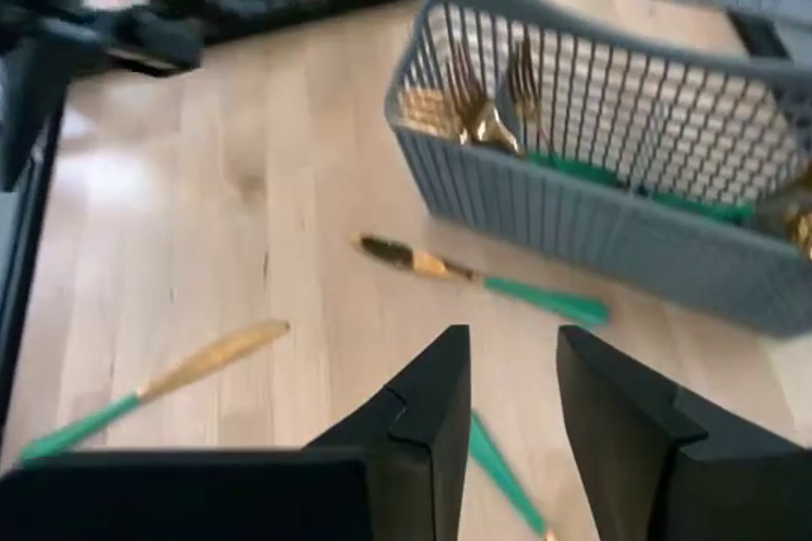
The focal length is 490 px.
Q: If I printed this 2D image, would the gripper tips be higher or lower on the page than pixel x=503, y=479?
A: higher
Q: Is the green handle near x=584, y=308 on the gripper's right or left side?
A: right
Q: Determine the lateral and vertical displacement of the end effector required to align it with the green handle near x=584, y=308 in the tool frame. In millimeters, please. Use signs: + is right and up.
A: 82, -110
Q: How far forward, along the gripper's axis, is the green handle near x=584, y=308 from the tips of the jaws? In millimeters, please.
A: 255
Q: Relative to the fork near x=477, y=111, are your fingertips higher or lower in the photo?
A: lower
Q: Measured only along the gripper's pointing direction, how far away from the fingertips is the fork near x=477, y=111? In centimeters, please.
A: 22.5
